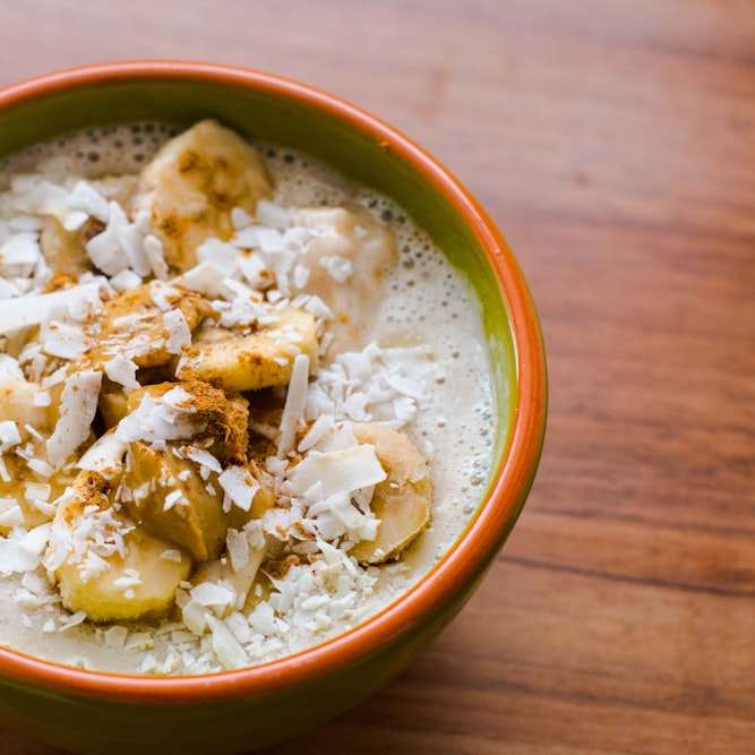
Prompt: What's the range from the camera to the food in bowl? Answer in inches.
Response: 12.3 inches

Prompt: What's the range from the camera to the sliced banana at (x=199, y=189)? Answer in inches.
Response: 13.9 inches

Prompt: How wide does the hand have to open to take the sliced banana at (x=199, y=189)? Answer in inches.
Response: 1.1 inches

